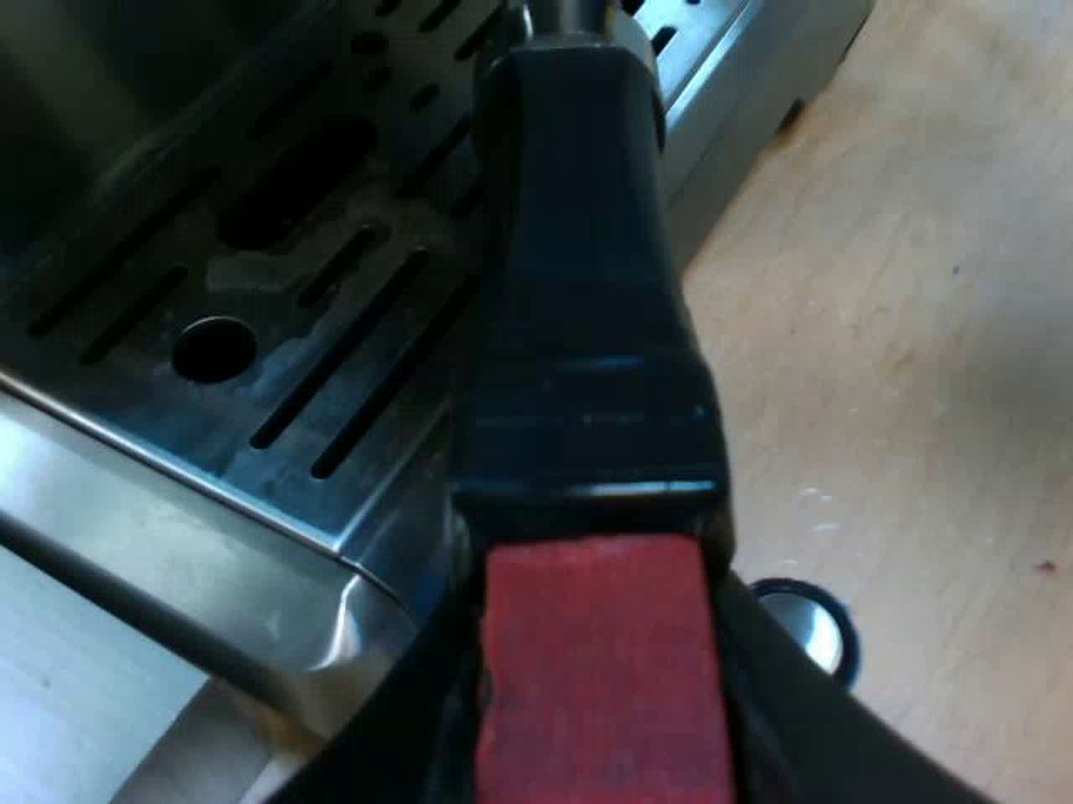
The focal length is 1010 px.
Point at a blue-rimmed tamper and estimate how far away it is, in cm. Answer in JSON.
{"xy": [810, 627], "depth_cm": 17.9}
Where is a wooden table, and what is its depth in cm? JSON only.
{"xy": [906, 335], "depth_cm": 30.7}
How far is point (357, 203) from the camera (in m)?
0.26
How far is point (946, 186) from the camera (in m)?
0.34
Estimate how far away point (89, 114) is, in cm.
24.8
